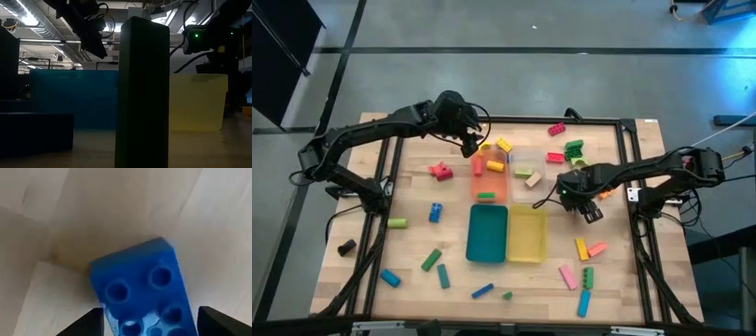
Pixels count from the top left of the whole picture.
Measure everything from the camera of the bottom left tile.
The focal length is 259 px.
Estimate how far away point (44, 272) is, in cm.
11.2
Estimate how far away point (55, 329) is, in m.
0.122
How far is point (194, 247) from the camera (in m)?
0.112
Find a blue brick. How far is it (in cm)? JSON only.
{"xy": [150, 327], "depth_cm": 10.5}
